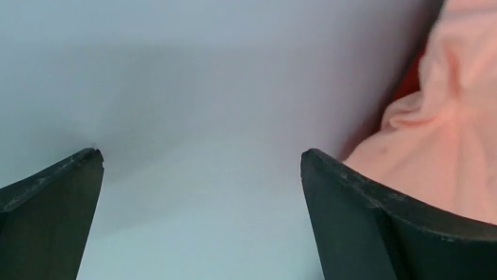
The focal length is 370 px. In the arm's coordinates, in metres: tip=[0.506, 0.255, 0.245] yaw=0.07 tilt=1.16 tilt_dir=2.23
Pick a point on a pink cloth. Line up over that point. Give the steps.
Pink cloth: pixel (442, 150)
Going straight down, the gripper lands at: (388, 128)
Offset right in the image ~ 0.030 m
Offset up in the image ~ -0.011 m
Image right, in the arm's axes = (cos(yaw), sin(yaw)) = (cos(0.07), sin(0.07)) = (0.998, 0.070)
Image up, in the arm's axes = (-sin(yaw), cos(yaw)) = (-0.070, 0.998)
Move = offset right * image right + offset up * image up = 0.030 * (0.998, 0.070) + (-0.011) * (-0.070, 0.998) = (0.031, -0.009) m
Goal = tip + move = (0.506, 0.255) + (0.031, -0.009) = (0.537, 0.246) m
Length of the move = sqrt(0.031**2 + (-0.009)**2) = 0.032 m
Lined up before the move (within 0.02 m)? 0.032 >= 0.02, so no
